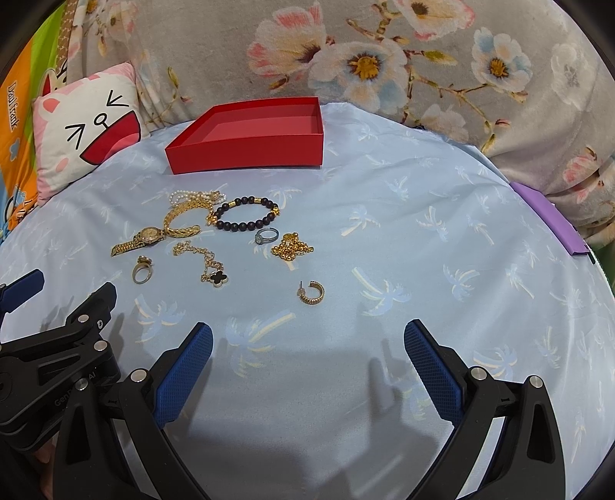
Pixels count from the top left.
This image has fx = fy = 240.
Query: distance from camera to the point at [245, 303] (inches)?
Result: ~6.4 inches
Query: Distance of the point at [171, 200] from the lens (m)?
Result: ~0.260 meters
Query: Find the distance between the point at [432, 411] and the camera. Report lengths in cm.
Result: ~10.7 centimeters
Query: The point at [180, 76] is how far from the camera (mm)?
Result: ~406 millimeters
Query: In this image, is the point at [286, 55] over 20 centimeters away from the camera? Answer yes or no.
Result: yes
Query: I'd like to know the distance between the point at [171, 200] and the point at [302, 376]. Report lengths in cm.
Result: ~25.9 centimeters
